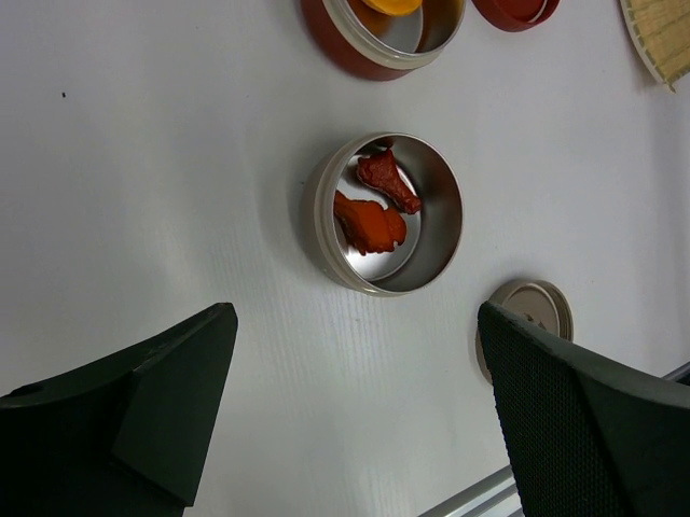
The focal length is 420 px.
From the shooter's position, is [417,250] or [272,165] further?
[417,250]

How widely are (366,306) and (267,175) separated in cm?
12.7

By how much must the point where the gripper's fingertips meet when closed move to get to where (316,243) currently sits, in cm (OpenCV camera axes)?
(-2.4, -2.9, 13.2)

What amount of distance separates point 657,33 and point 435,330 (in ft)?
1.51

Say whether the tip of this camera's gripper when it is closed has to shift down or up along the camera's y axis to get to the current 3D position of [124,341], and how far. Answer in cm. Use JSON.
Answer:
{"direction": "down", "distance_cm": 3.2}

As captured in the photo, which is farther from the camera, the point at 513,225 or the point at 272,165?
the point at 513,225

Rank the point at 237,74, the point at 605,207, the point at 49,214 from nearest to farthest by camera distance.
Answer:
the point at 49,214 → the point at 237,74 → the point at 605,207

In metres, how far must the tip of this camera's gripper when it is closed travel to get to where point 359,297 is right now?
0.19

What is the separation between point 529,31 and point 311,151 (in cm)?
27.1

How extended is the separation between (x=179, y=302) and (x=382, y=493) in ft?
0.76

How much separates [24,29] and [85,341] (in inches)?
7.01

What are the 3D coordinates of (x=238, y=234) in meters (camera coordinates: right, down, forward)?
(-0.076, -0.017, 0.288)

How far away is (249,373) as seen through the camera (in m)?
0.30

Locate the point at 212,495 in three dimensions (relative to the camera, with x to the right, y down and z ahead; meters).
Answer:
(-0.095, 0.163, 0.287)

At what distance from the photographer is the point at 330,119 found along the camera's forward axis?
31.7cm

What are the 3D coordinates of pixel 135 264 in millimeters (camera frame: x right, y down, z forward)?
(-133, 3, 259)

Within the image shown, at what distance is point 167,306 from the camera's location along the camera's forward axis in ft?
0.88

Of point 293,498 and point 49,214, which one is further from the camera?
point 293,498

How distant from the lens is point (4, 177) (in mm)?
228

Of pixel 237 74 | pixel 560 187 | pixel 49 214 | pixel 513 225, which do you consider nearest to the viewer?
pixel 49 214

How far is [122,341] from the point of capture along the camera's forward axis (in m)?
0.26

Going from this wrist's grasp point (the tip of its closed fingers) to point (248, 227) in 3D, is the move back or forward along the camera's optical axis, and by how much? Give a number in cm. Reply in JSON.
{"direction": "forward", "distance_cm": 14.2}

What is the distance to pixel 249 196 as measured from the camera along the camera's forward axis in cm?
29.1

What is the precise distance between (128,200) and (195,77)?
0.09 meters

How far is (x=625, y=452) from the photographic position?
67 millimetres

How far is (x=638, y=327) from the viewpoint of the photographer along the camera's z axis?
20.29 inches

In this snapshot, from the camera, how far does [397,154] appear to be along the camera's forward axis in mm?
320
